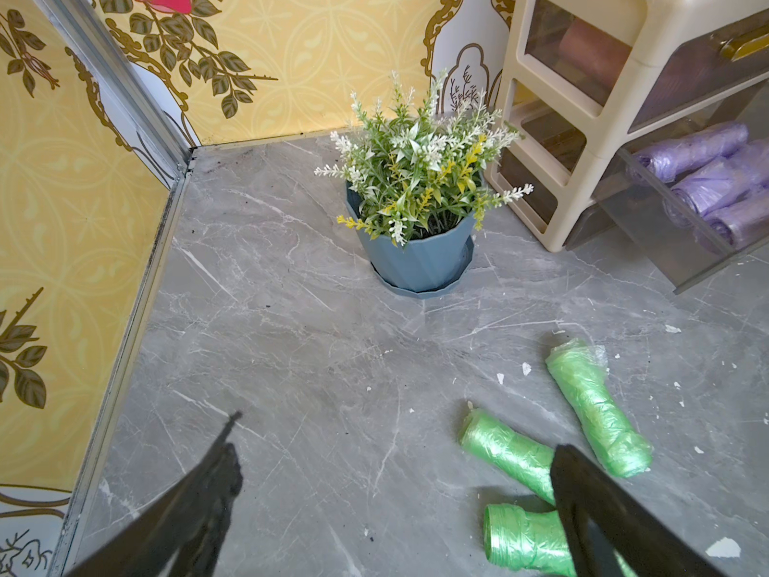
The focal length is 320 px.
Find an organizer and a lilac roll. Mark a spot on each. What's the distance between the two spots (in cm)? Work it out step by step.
Organizer: pixel (616, 68), depth ≈ 25.7 cm
Lilac roll: pixel (715, 185), depth ≈ 28.8 cm
Difference across the image ≈ 13.6 cm
Depth difference = 28.8 - 25.7 = 3.1 cm
Straight-line distance = √(difference across the image² + depth difference²) = √(13.6² + 3.1²) = 13.9 cm
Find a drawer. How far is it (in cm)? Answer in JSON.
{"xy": [687, 249], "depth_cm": 26.2}
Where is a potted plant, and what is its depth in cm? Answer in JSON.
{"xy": [421, 197], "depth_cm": 25.1}
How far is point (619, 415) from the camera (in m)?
0.28
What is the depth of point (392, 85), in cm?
54.8
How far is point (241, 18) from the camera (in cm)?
45.1
